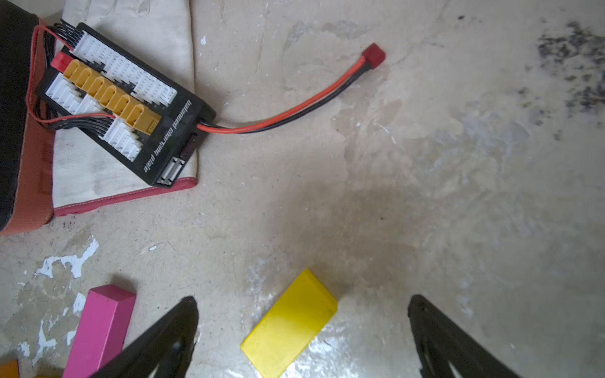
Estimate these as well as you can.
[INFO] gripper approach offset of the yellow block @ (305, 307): 2 cm
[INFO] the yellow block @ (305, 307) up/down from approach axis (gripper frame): down by 3 cm
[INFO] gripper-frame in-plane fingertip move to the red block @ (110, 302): left by 14 cm; down by 5 cm
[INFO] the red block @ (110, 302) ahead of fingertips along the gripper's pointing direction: 4 cm
